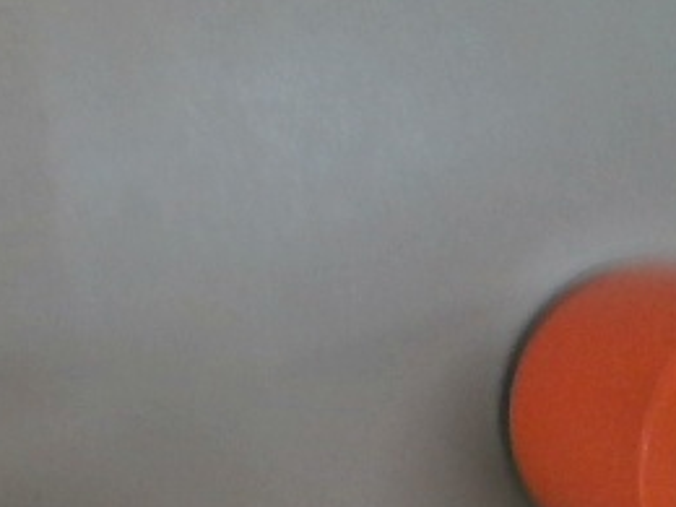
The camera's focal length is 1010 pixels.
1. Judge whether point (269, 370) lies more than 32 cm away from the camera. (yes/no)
Yes.
